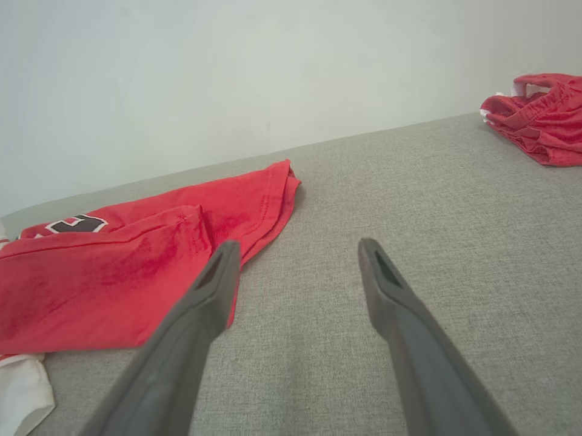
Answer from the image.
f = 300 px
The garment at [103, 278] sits 22.5 centimeters from the camera.
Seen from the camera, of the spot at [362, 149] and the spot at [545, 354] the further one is the spot at [362, 149].
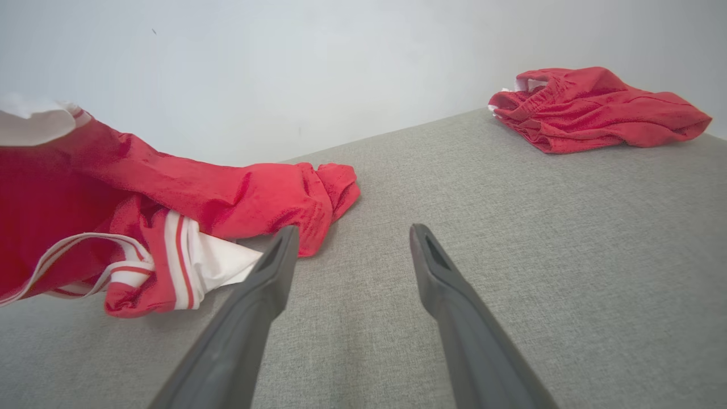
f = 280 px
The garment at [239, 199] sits 25.1 centimeters from the camera.
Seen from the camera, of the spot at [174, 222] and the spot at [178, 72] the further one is the spot at [178, 72].
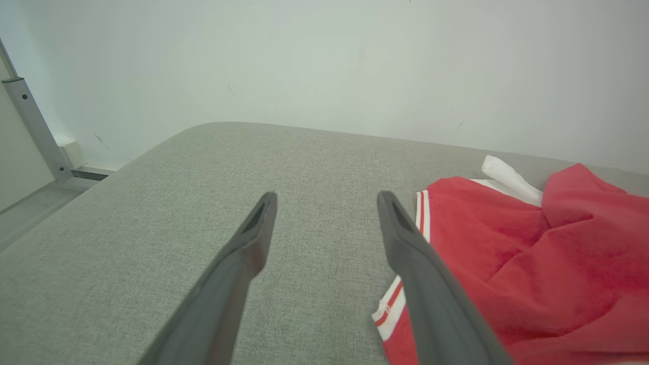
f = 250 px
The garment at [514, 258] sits 20.7 centimeters from the camera.
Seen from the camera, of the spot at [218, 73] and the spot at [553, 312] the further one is the spot at [218, 73].
